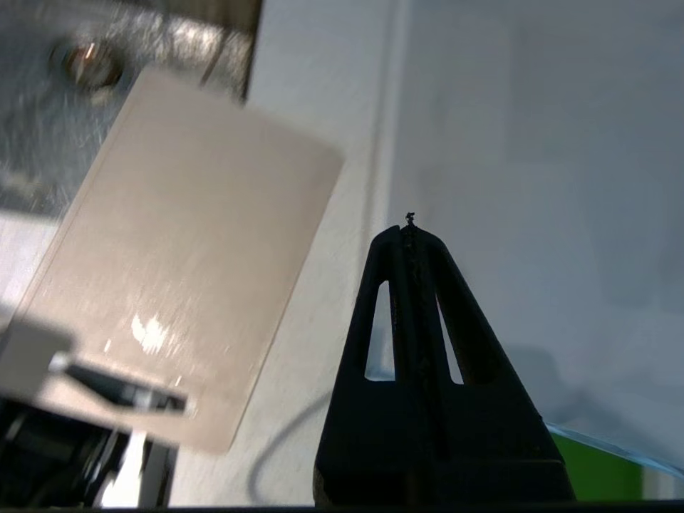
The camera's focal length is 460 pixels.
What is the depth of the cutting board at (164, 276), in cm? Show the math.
Actual span ≈ 37.9 cm
Edge pixels: (103, 424), (236, 106)
Apparent span = √((236 − 103)² + (424 − 106)²) = 345 px
Depth = focal length × actual span / apparent span = 460 × 37.9 / 345 = 50.5 cm
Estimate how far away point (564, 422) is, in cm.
56.4
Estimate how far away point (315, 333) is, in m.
0.535
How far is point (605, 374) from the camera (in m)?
0.582
